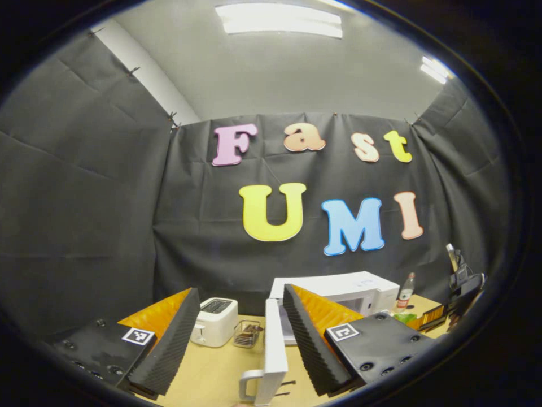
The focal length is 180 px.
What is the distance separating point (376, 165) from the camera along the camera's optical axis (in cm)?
101.3

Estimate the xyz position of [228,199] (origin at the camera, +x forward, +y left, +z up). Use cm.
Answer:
(94.8, 22.7, 2.6)

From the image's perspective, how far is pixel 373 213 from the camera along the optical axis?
2.990 feet

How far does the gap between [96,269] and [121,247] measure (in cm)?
18.6

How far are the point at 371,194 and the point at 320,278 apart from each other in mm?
613

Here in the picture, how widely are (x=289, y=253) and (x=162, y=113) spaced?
1378mm

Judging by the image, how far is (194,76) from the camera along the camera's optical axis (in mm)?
1718

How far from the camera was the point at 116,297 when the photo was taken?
482 millimetres

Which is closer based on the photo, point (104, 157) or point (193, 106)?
point (104, 157)

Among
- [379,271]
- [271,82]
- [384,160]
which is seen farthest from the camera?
[271,82]

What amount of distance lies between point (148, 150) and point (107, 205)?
1.625ft

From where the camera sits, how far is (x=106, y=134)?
547mm

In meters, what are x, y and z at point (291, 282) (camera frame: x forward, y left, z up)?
(0.665, -0.094, -0.359)

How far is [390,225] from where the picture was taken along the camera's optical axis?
884 mm

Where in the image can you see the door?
(273, 350)

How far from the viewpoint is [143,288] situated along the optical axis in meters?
0.664

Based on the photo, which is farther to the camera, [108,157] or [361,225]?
[361,225]

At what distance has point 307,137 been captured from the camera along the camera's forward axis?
3.607 feet
